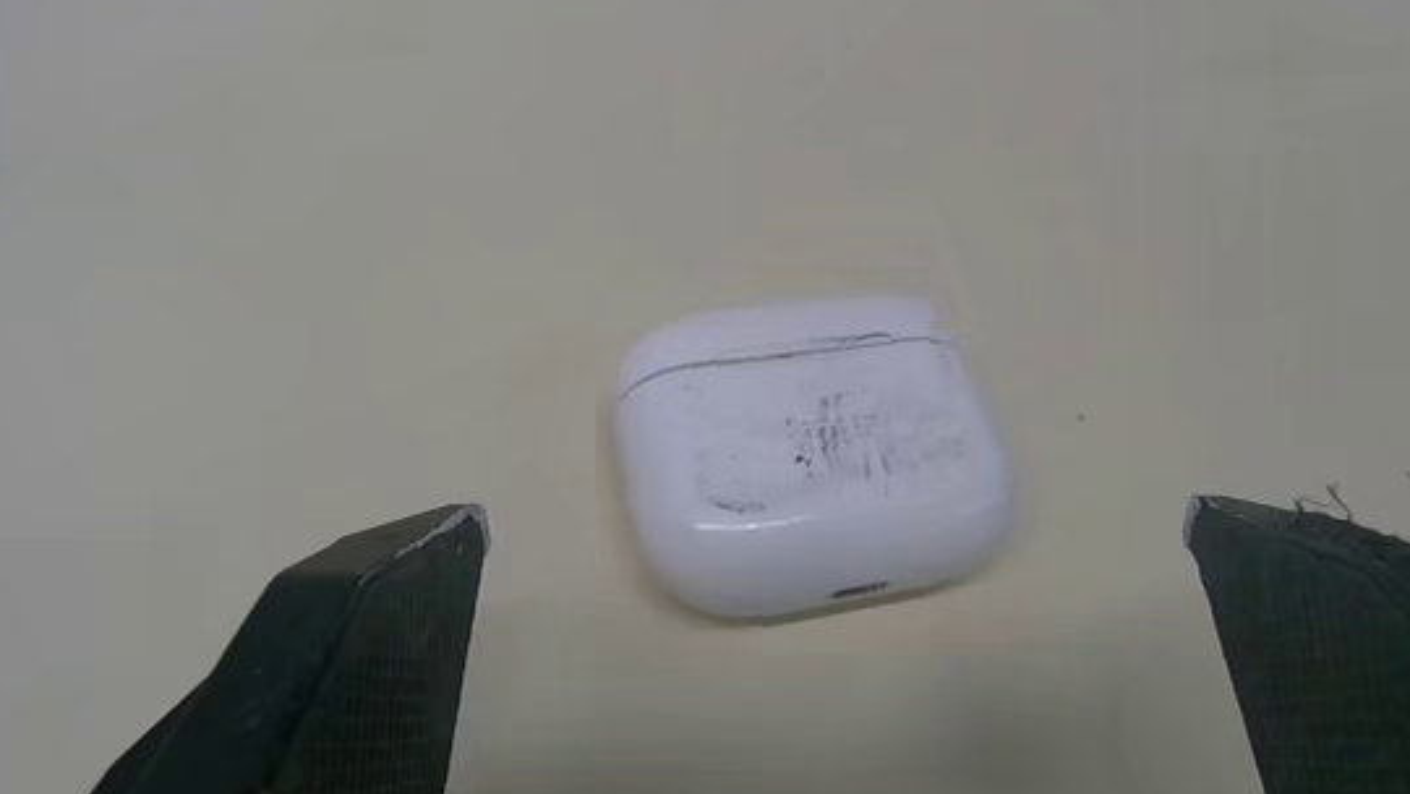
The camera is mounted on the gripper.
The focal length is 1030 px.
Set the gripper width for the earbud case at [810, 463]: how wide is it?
0.047 meters
